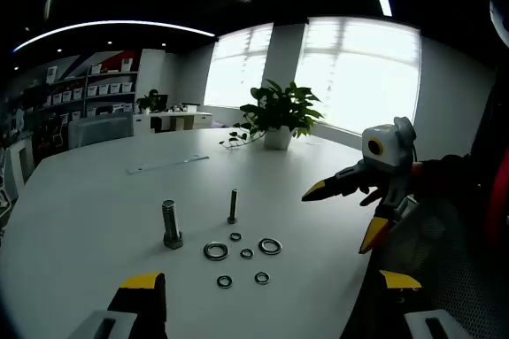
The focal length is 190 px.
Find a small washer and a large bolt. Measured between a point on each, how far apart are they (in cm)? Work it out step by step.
Small washer: at (265, 241), depth ≈ 29.4 cm
Large bolt: at (172, 236), depth ≈ 23.8 cm
Gap across the image ≈ 13.3 cm
Depth gap = 29.4 - 23.8 = 5.6 cm
Distance = sqrt(gap across the image^2 + depth gap^2) = sqrt(13.3^2 + 5.6^2) = 14.4 cm
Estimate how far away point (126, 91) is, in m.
3.033
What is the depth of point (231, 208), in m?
0.317
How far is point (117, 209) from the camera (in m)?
0.285
